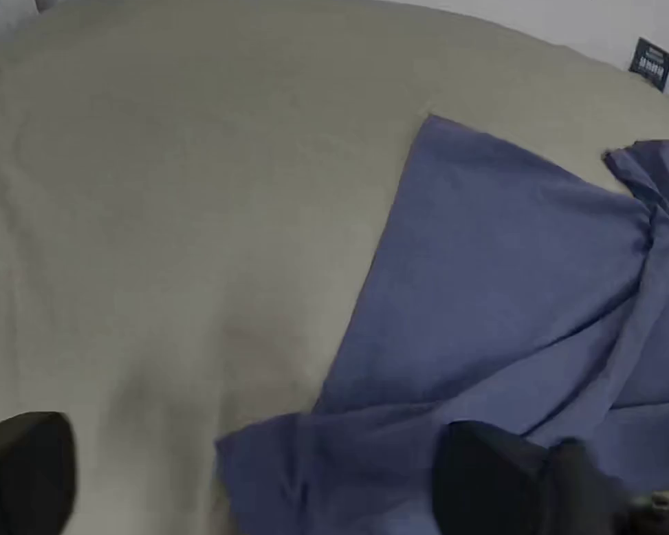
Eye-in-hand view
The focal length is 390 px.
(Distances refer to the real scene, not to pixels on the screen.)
Prompt: Say how far pixel x=269, y=183 is from pixel x=25, y=153.
Response: 24.1 centimetres

Prompt: Say how far pixel x=469, y=150 is from pixel x=487, y=63.
Response: 33.3 centimetres

Prompt: Say how far pixel x=143, y=50 is from pixel x=102, y=241.
Response: 36.8 centimetres

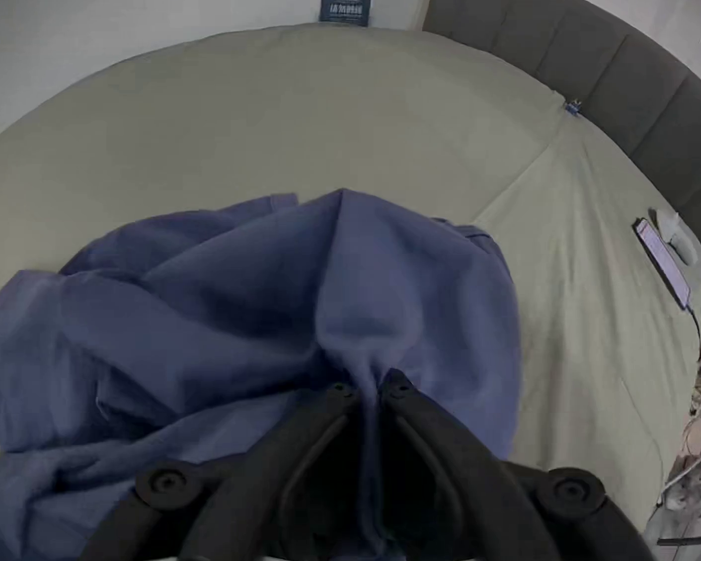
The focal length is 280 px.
Prompt: Say how far pixel x=368, y=435 is from pixel x=211, y=124.
Response: 29.7 centimetres

Prompt: Say how far pixel x=369, y=13 is from pixel x=422, y=34.
Response: 22.4 centimetres

Prompt: Say how far pixel x=295, y=296 is from pixel x=338, y=389.
Response: 5.0 centimetres

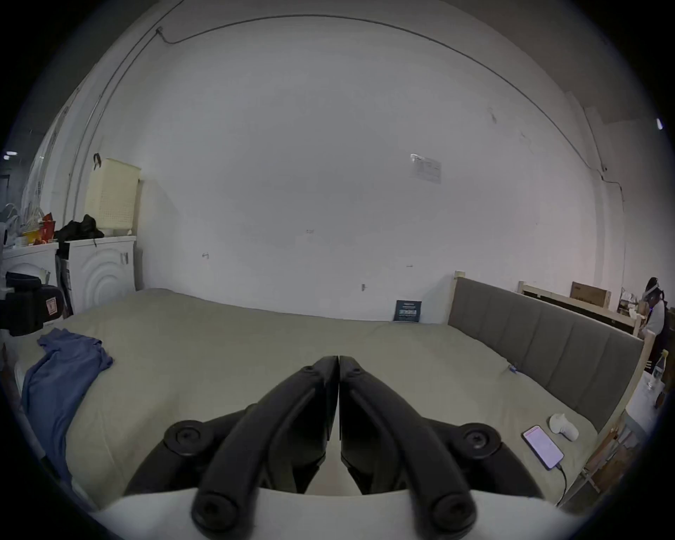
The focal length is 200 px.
Prompt: Say how far pixel x=309, y=262 is from pixel x=337, y=247.
Response: 17.6 centimetres

Prompt: Say how far pixel x=341, y=322 is from pixel x=498, y=176.
Response: 161.3 centimetres

Prompt: Say how far pixel x=379, y=393 is from pixel x=431, y=270.
Response: 123.8 centimetres

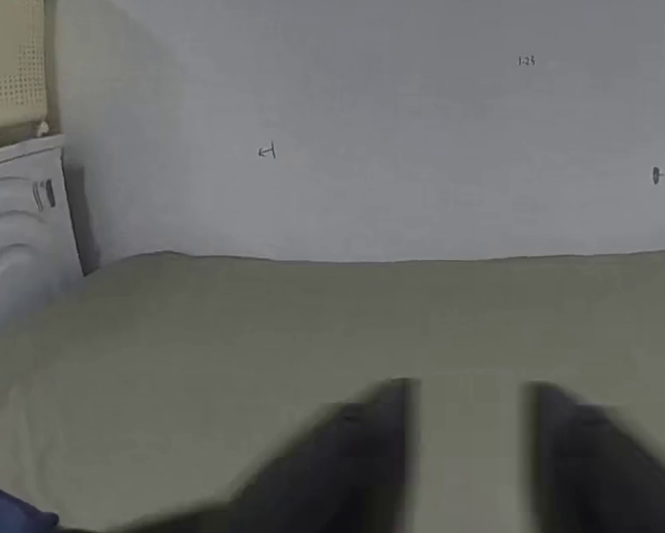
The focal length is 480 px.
Prompt: Say how far pixel x=552, y=15 is from pixel x=299, y=330.
Response: 87.0 centimetres

Prompt: Say how far pixel x=445, y=186 is from pixel x=656, y=114.
Response: 55.5 centimetres

Prompt: Say how far pixel x=53, y=223 is from pixel x=267, y=388.
Response: 87.9 centimetres

